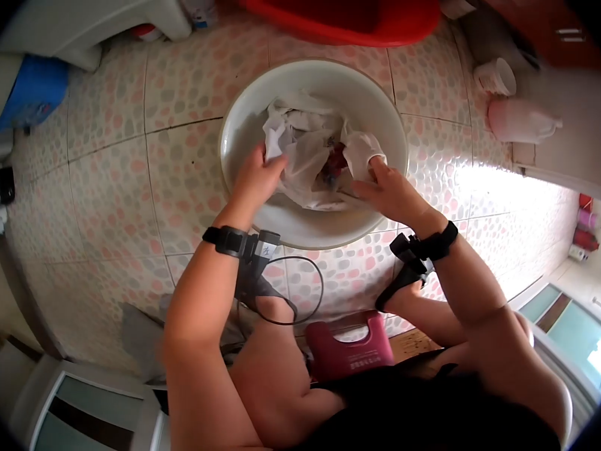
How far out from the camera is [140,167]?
0.428 metres

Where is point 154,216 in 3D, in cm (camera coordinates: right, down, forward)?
(-34.8, -2.3, 46.8)

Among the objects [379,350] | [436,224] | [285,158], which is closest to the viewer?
[436,224]

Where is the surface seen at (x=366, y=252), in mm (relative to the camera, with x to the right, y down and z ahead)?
(173, 70, 583)

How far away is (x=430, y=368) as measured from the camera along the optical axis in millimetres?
312

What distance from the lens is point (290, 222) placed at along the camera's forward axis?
447mm

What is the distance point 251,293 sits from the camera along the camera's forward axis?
492 millimetres

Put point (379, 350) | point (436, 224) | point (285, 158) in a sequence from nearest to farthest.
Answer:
point (436, 224), point (285, 158), point (379, 350)

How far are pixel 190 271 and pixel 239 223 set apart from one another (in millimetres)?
91

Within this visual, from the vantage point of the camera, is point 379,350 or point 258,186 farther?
point 379,350

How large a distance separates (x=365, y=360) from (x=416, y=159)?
1.706 feet

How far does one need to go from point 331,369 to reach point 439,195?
549 mm

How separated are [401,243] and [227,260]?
0.250 meters

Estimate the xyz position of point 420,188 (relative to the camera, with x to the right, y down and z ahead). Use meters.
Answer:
(0.324, -0.100, 0.557)

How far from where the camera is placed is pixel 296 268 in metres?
0.561

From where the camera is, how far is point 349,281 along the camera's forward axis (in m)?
0.597

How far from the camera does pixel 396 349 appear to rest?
63.1cm

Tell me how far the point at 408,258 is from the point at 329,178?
0.222 meters

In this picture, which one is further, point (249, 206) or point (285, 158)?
point (285, 158)

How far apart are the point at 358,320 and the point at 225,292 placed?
49.4 cm

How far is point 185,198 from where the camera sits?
0.468m

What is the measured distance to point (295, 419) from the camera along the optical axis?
18.9 cm
